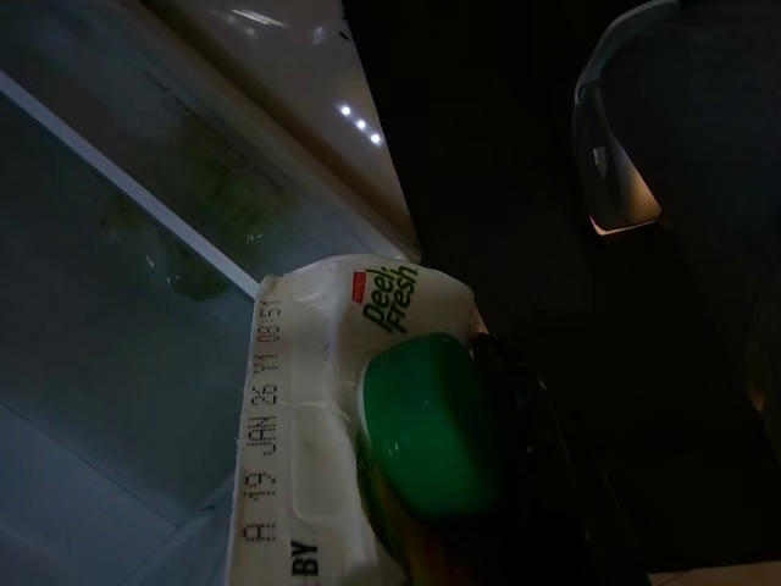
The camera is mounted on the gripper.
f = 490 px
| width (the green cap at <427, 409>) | 19 mm. |
